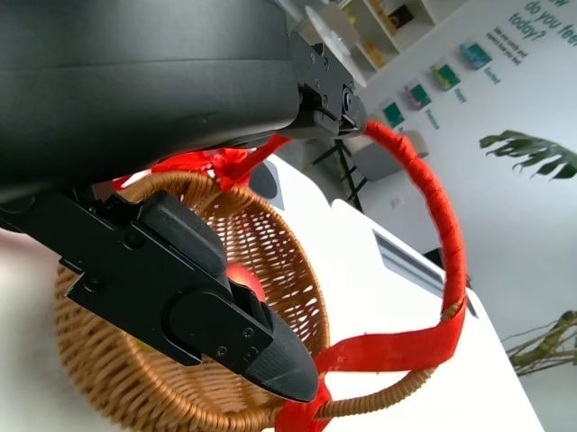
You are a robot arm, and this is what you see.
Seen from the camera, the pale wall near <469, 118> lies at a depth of 2.8 m.
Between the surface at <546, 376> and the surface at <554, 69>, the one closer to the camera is the surface at <546, 376>.
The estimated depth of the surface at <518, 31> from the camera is 2.8 m.
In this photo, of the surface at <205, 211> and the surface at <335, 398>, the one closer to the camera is the surface at <205, 211>.
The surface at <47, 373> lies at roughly 0.2 m from the camera.
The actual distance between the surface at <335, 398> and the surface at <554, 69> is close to 3.1 m.
